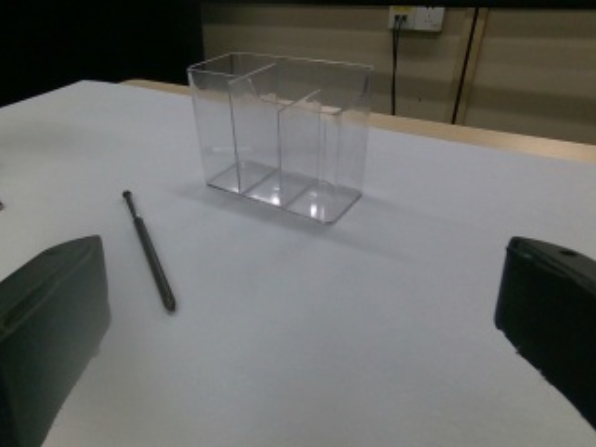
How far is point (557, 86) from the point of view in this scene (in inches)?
51.41

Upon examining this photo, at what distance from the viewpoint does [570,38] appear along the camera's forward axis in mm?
1233

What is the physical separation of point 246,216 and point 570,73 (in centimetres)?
136.3

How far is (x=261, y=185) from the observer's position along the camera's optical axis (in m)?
0.31

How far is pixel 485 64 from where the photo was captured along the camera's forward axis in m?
1.36

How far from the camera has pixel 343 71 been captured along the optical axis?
11.40 inches

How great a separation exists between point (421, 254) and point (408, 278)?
27mm

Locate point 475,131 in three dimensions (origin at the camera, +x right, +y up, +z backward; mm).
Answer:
(207, 108, -490)

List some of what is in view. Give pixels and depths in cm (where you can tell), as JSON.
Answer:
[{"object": "long brush", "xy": [149, 250], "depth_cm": 26.8}, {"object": "clear organizer", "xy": [278, 135]}]

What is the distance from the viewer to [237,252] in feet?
0.90

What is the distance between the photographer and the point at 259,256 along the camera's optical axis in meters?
0.27

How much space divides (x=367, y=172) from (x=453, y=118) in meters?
1.28

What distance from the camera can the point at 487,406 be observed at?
0.603ft

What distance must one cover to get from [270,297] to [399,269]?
0.274 feet

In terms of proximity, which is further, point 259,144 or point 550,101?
point 550,101

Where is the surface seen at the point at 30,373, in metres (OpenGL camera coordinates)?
(-0.041, -0.023, -0.059)

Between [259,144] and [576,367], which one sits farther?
[259,144]

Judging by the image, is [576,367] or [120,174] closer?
[576,367]
